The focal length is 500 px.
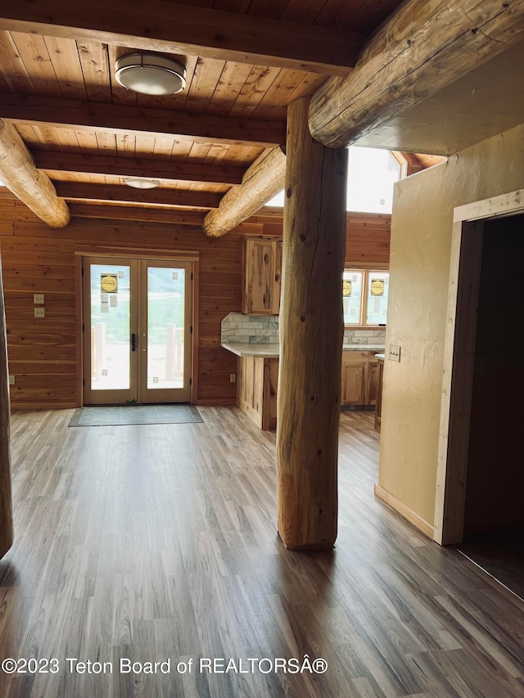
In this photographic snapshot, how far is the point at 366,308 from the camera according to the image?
7.71 meters

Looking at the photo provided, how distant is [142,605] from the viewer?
7.97ft

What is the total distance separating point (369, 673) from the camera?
2.01 m

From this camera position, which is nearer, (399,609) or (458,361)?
(399,609)

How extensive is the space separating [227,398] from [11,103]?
5049 mm

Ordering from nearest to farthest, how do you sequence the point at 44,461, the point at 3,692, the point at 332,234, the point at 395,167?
1. the point at 3,692
2. the point at 332,234
3. the point at 44,461
4. the point at 395,167

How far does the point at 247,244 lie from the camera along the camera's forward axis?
688 centimetres

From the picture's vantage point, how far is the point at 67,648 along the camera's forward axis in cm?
212

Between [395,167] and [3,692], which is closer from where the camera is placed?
[3,692]

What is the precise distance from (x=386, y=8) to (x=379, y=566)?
2.75 m

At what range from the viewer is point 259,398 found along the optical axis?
590 centimetres

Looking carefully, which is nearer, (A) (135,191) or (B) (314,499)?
(B) (314,499)

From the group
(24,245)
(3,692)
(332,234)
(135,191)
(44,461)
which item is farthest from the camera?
(24,245)

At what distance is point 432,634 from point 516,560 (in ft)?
3.32

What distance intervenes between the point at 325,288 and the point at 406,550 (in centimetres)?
167

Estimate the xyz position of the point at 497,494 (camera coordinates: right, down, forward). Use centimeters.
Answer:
(157, 97, 331)

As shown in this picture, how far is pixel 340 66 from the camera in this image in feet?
7.15

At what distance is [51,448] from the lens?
16.1ft

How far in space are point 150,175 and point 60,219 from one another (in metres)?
2.13

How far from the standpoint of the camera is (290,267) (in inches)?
115

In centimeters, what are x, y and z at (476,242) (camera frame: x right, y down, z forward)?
(127, -63, 295)

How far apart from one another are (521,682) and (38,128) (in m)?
4.23

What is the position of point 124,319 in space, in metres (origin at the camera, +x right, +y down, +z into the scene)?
(-1.91, -0.41, 6.90)
